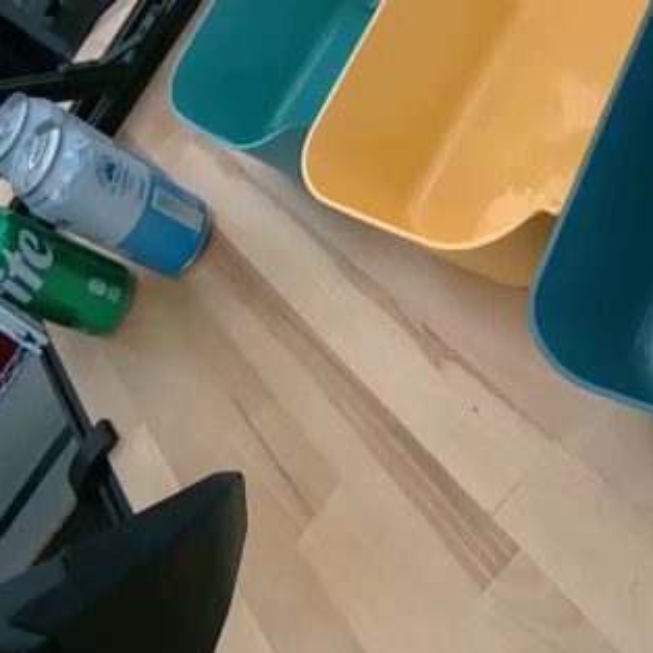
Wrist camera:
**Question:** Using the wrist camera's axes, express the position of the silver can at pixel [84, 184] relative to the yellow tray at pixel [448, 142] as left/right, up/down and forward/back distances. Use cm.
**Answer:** Left by 22.6 cm; down by 1.3 cm; forward by 3.6 cm.

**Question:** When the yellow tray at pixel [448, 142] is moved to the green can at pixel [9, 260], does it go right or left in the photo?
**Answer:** Left.

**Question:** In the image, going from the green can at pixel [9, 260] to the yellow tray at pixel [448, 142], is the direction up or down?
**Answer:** Up.

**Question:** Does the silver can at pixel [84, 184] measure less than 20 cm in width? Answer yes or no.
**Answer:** Yes.

